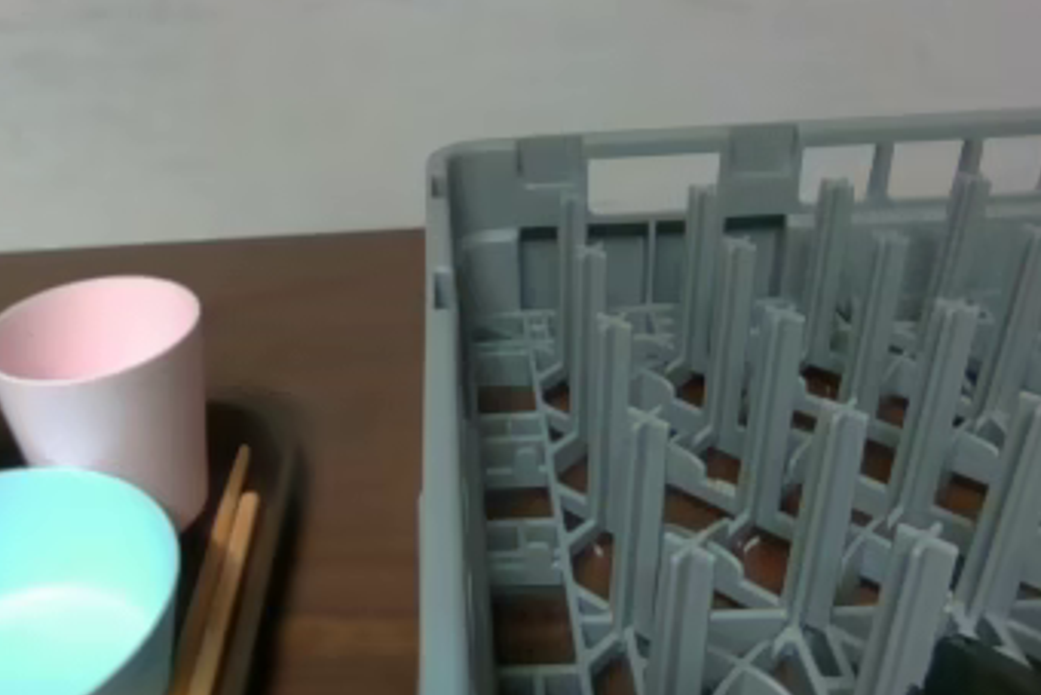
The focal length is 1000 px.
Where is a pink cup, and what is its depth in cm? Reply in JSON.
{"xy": [124, 417], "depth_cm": 33.1}
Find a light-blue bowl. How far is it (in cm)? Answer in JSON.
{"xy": [1, 577], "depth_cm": 33.4}
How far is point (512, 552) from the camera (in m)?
0.34
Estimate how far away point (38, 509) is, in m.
0.33
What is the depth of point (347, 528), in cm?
37.7
